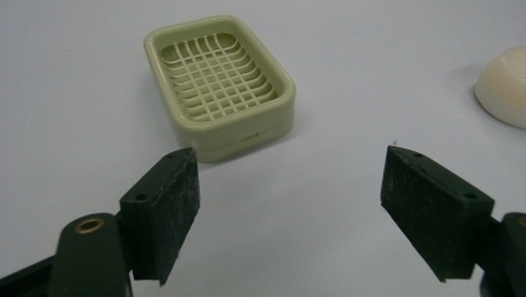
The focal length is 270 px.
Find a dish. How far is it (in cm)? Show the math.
Position in the image: (221, 84)
Opposite edges: (166, 103), (277, 62)
Size in the image = sqrt((277 - 166)**2 + (103 - 62)**2) = 118 px
True size ~ 8.4 cm
Distance from the camera = focal length * true size / size in the image = 270 * 8.4 / 118 = 19.2 cm
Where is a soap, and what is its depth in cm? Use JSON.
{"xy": [505, 87], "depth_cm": 19.8}
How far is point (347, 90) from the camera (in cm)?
22.8
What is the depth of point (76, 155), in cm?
18.3
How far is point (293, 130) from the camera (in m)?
0.20
